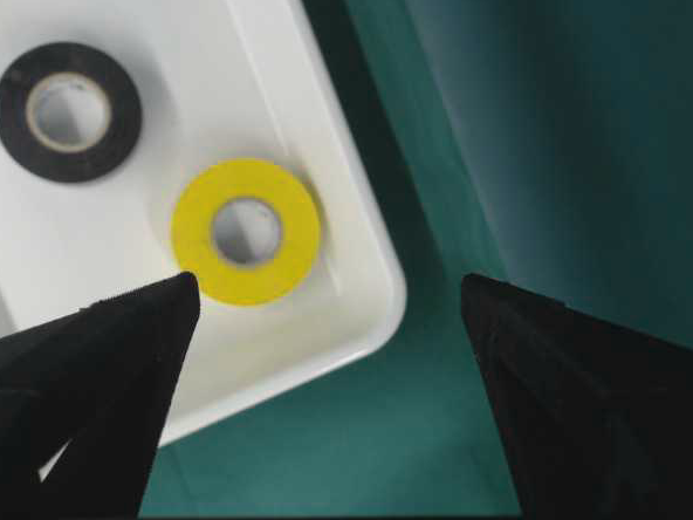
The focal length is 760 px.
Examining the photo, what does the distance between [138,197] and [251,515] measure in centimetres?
18.0

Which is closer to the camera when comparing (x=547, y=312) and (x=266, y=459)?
(x=547, y=312)

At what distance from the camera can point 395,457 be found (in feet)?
1.367

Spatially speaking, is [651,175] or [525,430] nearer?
[525,430]

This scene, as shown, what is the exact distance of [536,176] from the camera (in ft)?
1.386

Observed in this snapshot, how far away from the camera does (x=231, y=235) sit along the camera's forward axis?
38.5 cm

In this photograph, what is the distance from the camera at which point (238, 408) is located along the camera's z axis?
358mm

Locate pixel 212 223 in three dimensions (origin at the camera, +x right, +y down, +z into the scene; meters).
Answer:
(-0.066, -0.018, 0.374)

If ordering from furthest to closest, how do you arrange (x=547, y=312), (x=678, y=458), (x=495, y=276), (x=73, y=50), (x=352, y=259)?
1. (x=495, y=276)
2. (x=352, y=259)
3. (x=73, y=50)
4. (x=547, y=312)
5. (x=678, y=458)

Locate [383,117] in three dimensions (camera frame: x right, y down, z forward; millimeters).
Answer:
(20, -77, 414)

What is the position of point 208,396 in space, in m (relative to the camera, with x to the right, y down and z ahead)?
(-0.066, 0.066, 0.365)

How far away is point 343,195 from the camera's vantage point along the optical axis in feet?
1.246

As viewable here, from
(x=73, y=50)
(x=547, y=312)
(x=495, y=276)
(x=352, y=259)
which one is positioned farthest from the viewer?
(x=495, y=276)

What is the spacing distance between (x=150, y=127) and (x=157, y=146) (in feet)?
0.034

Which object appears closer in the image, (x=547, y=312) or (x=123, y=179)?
(x=547, y=312)

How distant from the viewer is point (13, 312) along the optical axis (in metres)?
0.367

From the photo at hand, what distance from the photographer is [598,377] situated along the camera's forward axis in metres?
0.096

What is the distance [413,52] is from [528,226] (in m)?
0.116

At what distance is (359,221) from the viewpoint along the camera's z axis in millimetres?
377

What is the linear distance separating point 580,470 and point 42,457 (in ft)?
0.253

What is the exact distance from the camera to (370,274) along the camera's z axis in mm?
385

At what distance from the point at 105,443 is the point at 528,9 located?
1.156ft

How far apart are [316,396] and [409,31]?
204 mm
